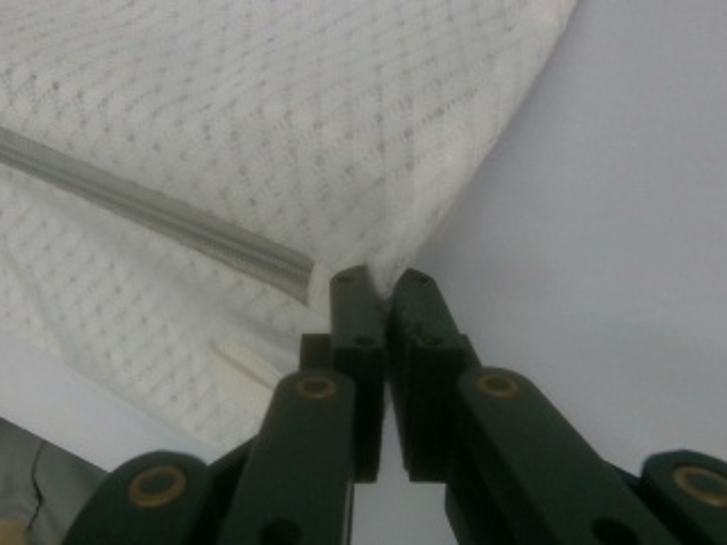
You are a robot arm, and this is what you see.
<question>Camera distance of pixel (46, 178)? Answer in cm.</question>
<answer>13.1 centimeters</answer>
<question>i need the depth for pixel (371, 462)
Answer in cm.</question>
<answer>7.7 centimeters</answer>
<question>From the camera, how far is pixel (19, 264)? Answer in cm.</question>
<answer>14.9 centimeters</answer>
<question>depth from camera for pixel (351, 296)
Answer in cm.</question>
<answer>8.9 centimeters</answer>
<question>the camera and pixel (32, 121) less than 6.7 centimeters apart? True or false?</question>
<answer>false</answer>
